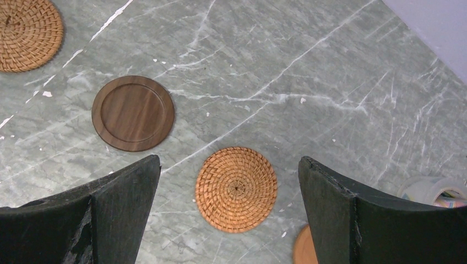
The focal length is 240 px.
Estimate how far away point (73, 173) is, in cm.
25.7
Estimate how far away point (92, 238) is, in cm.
8.2
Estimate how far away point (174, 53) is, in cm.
30.4
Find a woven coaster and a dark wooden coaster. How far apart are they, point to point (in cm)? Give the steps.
Woven coaster: at (235, 190), depth ≈ 30.1 cm
Dark wooden coaster: at (133, 111), depth ≈ 27.7 cm
Gap in the image plane ≈ 15.4 cm
Depth gap = 30.1 − 27.7 = 2.4 cm
Straight-line distance = √(gap in the image plane² + depth gap²) = √(15.4² + 2.4²) = 15.6 cm
